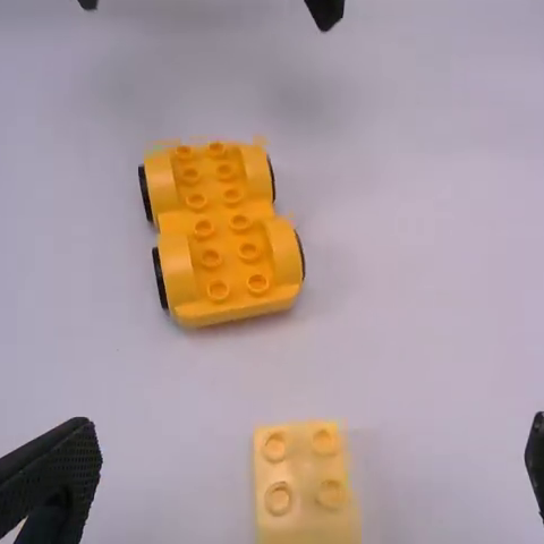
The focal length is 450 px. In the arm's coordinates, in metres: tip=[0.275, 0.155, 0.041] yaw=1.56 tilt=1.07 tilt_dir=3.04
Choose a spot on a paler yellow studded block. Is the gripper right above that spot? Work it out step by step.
Paler yellow studded block: pixel (303, 495)
Where the gripper would land: (281, 489)
Gap right in the image: about 0.007 m
Gap up in the image: about -0.002 m
Image right, in the arm's axes = (cos(yaw), sin(yaw)) = (cos(1.56), sin(1.56)) = (0.011, 1.000)
Image up, in the arm's axes = (-sin(yaw), cos(yaw)) = (-1.000, 0.011)
Move = gap right * image right + gap up * image up = 0.007 * (0.011, 1.000) + (-0.002) * (-1.000, 0.011) = (0.002, 0.007) m
New position = tip + move = (0.275, 0.155) + (0.002, 0.007) = (0.277, 0.162) m
Distance to move = sqrt(0.002^2 + 0.007^2) = 0.007 m
Lined up (within 0.02 m)? 0.007 < 0.02, so yes
